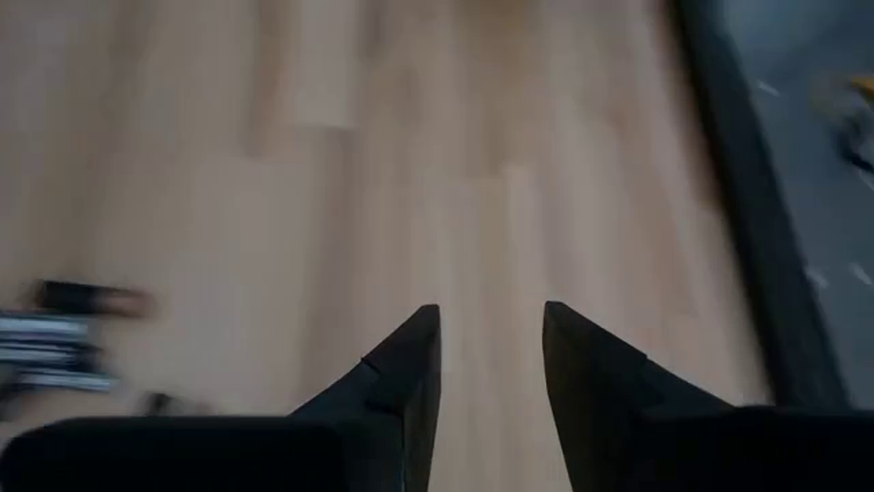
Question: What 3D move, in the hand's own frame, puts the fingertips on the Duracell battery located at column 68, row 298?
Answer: 18.8 centimetres to the left / 4.1 centimetres down / 9.2 centimetres forward

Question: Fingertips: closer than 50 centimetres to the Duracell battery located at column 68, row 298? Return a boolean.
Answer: true

